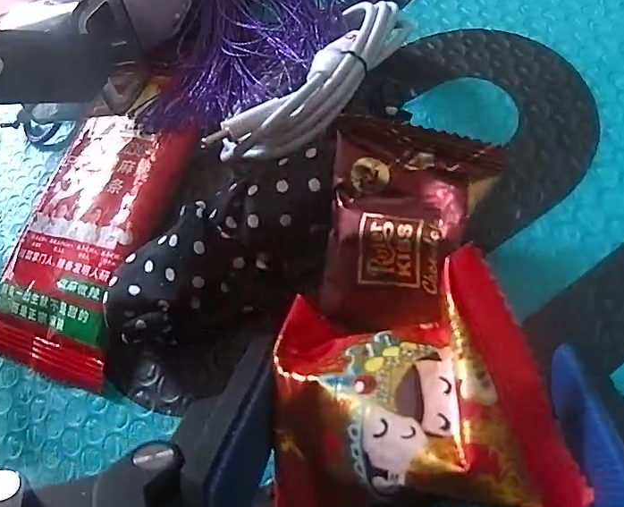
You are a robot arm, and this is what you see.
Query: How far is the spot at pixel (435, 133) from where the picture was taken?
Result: 5.1 inches.
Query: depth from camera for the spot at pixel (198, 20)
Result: 7.7 inches.
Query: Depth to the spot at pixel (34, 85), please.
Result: 5.0 inches.
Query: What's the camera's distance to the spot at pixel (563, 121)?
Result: 6.0 inches.
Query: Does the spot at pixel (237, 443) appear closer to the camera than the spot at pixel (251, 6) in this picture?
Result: Yes.
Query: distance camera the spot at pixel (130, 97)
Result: 7.3 inches.
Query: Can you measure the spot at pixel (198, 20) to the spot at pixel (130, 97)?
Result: 1.6 inches.
